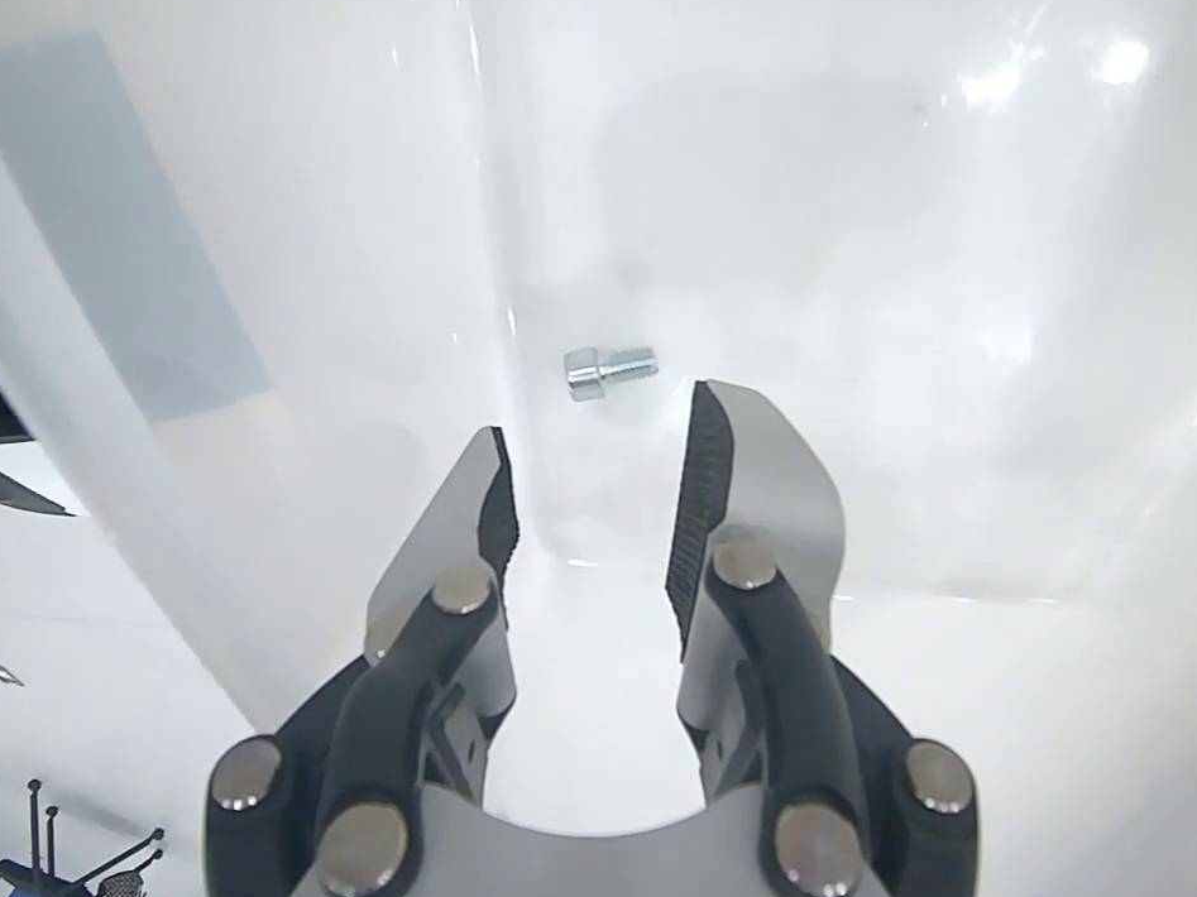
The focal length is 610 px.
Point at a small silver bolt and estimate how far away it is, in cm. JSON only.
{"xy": [608, 368], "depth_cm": 16.0}
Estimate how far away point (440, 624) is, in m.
0.082
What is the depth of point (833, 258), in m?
0.134
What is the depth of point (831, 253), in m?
0.133
